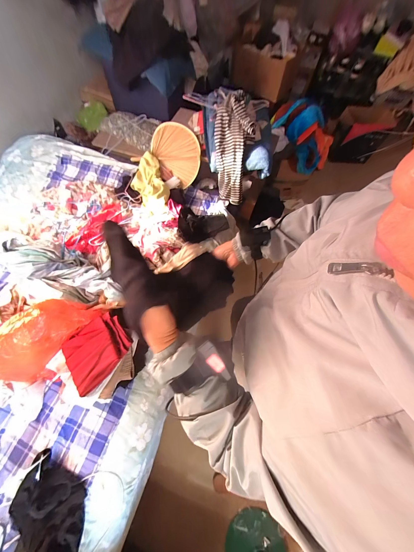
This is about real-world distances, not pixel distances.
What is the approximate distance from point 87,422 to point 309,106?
7.637 feet

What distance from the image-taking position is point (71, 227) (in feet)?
3.341

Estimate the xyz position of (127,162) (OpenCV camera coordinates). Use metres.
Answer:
(-0.484, -0.696, 1.202)

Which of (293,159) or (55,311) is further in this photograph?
(293,159)

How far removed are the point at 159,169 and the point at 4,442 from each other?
4.483ft

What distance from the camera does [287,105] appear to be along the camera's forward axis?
1618 mm

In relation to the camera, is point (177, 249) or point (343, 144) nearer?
point (177, 249)

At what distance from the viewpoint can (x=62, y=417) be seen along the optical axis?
30.43 inches

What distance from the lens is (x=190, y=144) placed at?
1.073 m

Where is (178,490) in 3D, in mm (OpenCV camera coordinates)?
(-158, 1201, 1103)

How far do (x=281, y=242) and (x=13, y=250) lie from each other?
1013 mm

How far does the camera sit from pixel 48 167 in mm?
1167

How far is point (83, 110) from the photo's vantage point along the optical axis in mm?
1485

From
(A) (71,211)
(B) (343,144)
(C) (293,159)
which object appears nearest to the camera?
(A) (71,211)

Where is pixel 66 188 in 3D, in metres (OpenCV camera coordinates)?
(-0.743, -0.464, 1.044)

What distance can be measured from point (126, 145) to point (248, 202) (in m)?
0.903

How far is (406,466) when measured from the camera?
116 millimetres

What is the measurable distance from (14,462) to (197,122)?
5.690 feet

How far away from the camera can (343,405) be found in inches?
5.99

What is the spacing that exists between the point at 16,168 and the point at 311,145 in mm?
2044

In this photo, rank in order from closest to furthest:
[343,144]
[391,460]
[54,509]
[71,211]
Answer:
[391,460] < [54,509] < [71,211] < [343,144]

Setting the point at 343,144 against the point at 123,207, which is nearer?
the point at 123,207

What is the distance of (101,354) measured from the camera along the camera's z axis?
71.5cm
